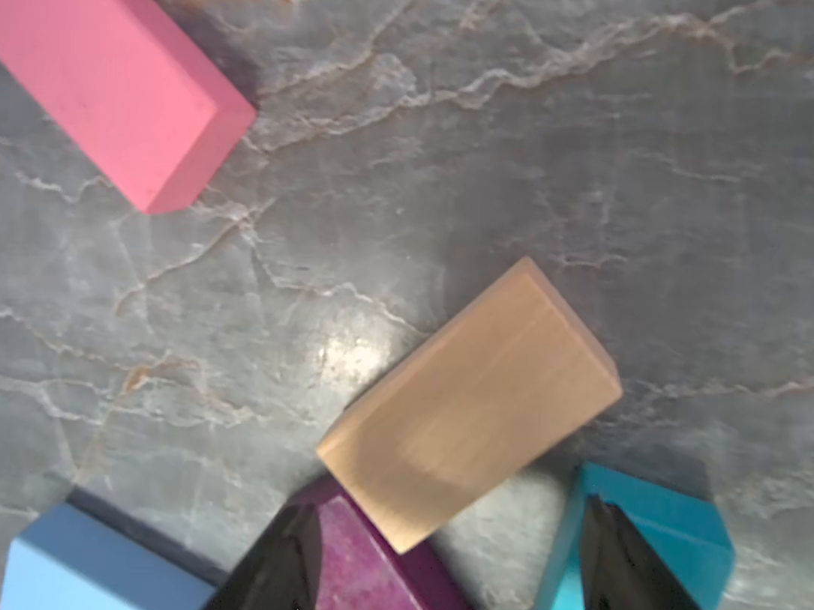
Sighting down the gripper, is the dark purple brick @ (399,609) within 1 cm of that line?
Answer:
no
